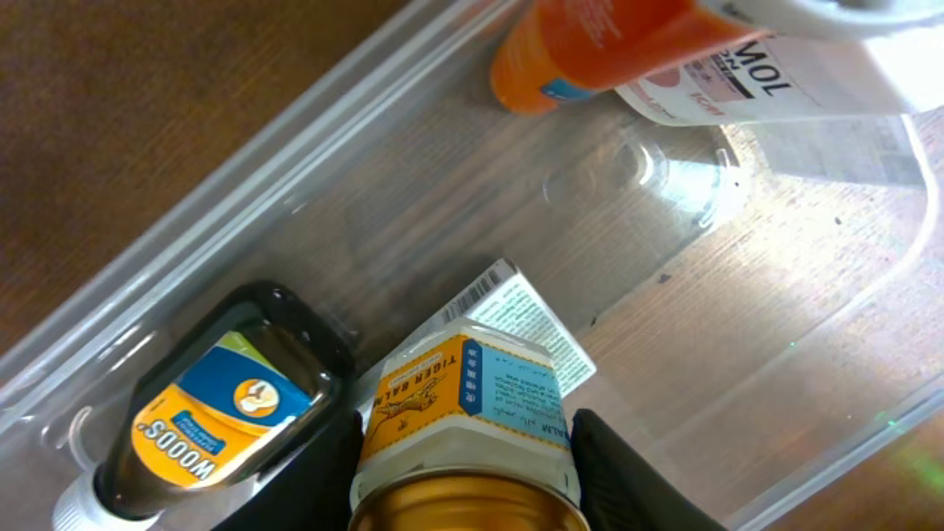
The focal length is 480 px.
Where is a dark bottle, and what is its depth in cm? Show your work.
Pixel: (247, 385)
Edge pixels: (145, 376), (241, 480)
Apparent span = √((241 − 145)² + (480 − 376)²) = 142 px
Actual span ≈ 4.8 cm
Distance from the camera = focal length × actual span / apparent span = 480 × 4.8 / 142 = 16.2 cm
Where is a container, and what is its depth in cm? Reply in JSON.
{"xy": [391, 189], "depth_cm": 18.1}
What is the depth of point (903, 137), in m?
0.122
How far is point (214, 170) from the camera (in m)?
0.172
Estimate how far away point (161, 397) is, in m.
0.154
